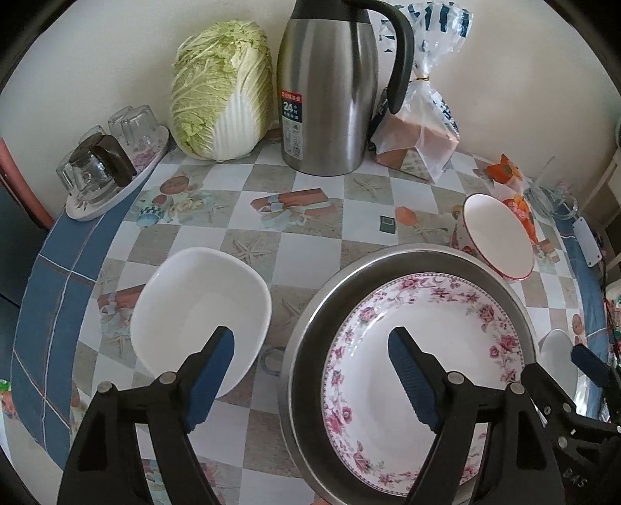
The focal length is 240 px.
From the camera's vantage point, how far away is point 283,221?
272mm

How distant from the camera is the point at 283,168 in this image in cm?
32.2

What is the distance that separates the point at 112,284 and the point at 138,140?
297 mm

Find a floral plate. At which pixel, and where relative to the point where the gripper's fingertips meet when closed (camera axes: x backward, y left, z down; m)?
(427, 342), offset (-0.052, -0.103, 0.031)

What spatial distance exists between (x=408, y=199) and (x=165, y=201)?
342 mm

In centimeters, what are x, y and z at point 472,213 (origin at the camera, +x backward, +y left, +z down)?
(-23.0, -19.5, -6.4)

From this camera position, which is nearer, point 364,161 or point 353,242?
point 353,242

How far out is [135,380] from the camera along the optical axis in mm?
179

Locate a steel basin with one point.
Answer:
(306, 330)

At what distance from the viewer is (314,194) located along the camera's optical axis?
0.295 m

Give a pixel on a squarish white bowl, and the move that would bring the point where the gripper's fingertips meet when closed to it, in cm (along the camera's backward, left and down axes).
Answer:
[193,303], offset (-8.8, 11.6, 0.2)

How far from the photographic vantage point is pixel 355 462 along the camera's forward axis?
11.7cm

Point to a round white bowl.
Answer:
(559, 345)

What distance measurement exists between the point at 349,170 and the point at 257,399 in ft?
0.990

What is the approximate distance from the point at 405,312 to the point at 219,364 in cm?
15.4

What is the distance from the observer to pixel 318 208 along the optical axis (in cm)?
28.3

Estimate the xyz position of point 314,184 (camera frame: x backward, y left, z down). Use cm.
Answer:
(-30.5, -0.6, -11.0)

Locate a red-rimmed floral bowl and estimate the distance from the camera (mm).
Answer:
(493, 232), 243 mm

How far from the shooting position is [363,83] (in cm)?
20.9

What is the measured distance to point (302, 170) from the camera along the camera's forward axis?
0.314 metres

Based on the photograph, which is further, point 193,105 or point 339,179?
point 339,179

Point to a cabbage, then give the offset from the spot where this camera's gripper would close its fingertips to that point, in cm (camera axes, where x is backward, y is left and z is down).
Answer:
(221,93), offset (-7.6, 10.2, -23.5)
